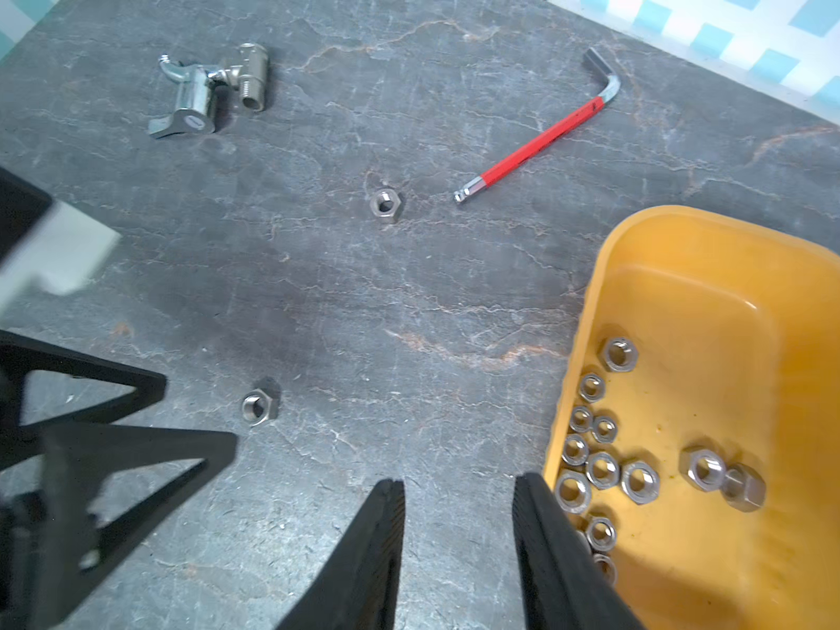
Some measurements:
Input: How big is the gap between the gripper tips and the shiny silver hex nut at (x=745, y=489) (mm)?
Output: 225 mm.
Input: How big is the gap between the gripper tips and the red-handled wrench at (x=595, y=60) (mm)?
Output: 367 mm.
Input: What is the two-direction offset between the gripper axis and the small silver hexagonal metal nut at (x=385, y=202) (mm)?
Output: Left 67 mm, then up 29 mm.
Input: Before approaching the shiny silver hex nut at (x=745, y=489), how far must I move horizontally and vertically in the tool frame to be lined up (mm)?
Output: Right 178 mm, then down 105 mm.
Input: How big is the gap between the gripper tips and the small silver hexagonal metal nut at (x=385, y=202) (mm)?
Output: 256 mm.
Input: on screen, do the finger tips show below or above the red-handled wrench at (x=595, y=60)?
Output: Below.
